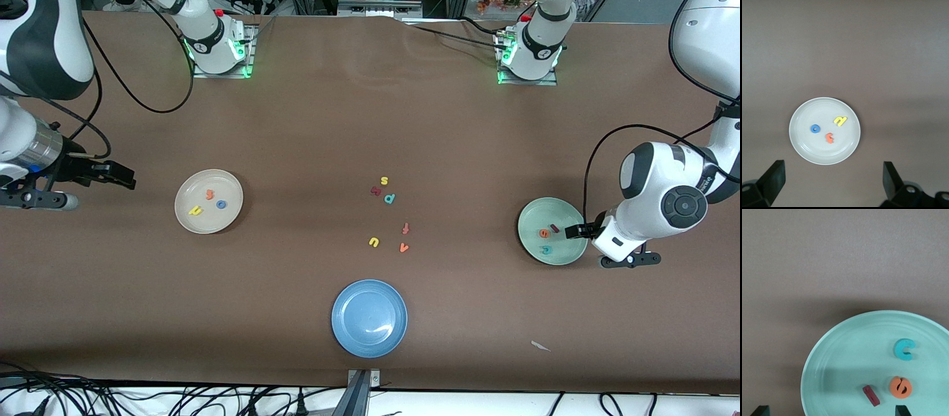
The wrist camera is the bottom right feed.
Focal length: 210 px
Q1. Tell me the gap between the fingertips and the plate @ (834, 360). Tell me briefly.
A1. About 9.3cm.

